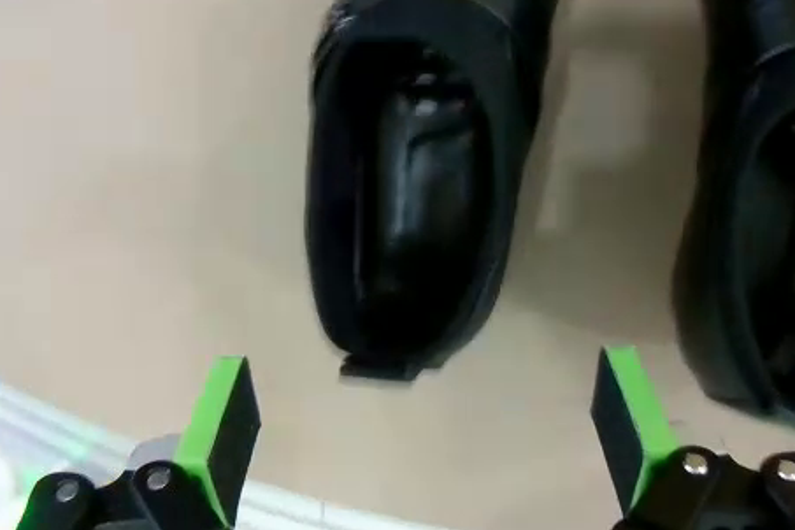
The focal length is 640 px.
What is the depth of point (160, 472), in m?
0.090
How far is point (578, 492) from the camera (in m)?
0.289
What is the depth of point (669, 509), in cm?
8.2
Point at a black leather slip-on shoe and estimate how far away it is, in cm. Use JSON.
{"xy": [402, 120], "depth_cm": 24.0}
